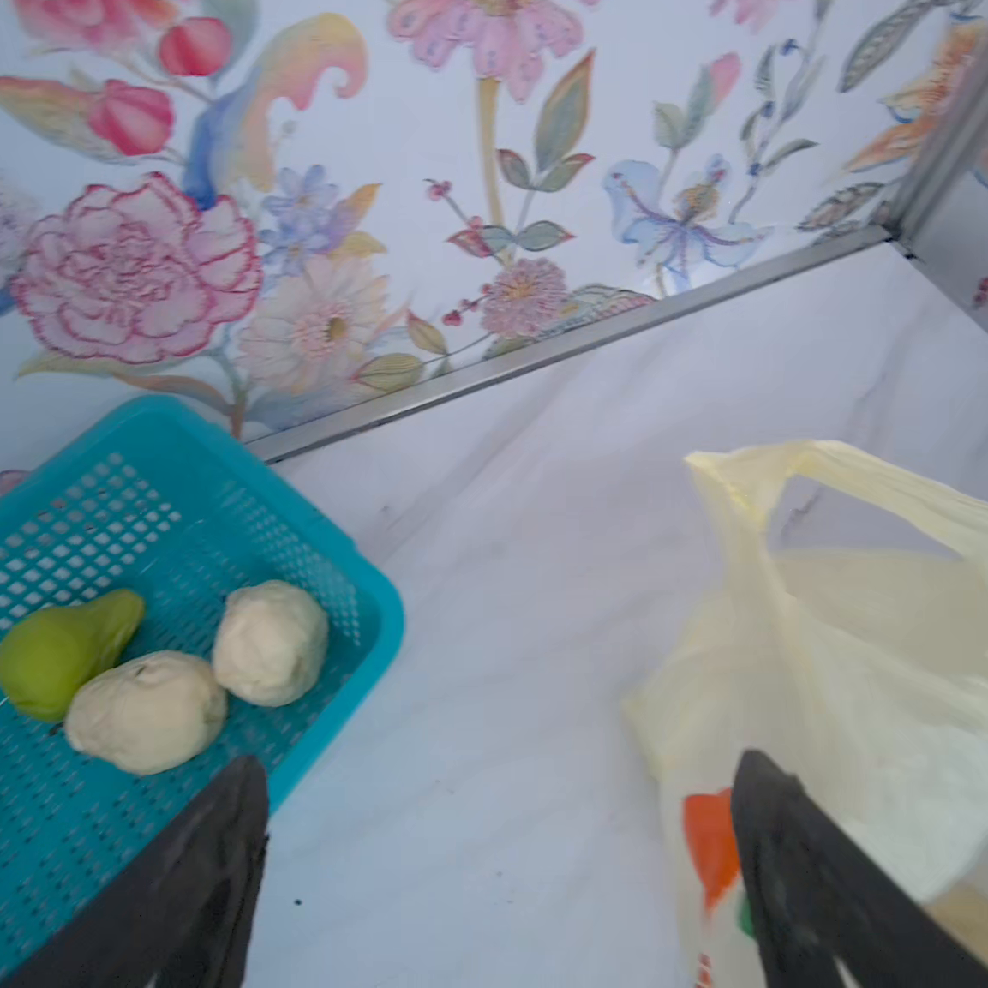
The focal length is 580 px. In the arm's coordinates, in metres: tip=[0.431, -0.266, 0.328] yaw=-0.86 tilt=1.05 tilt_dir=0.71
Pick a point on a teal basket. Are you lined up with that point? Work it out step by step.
Teal basket: pixel (259, 494)
Spot straight below the gripper: (504, 842)
Offset right in the picture ≈ -0.156 m
Offset up in the picture ≈ 0.175 m
Picture right, in the arm's axes = (cos(yaw), sin(yaw)) = (cos(-0.86), sin(-0.86)) = (0.652, -0.758)
Picture up, in the arm's axes = (-sin(yaw), cos(yaw)) = (0.758, 0.652)
Move = offset right × picture right + offset up × picture up = -0.156 × (0.652, -0.758) + 0.175 × (0.758, 0.652) = (0.031, 0.232) m
Goal = tip + move = (0.431, -0.266) + (0.031, 0.232) = (0.462, -0.034) m
Length of the move = √(0.031² + 0.232²) = 0.234 m
Lined up (within 0.02 m)? 0.234 ≥ 0.02, so no
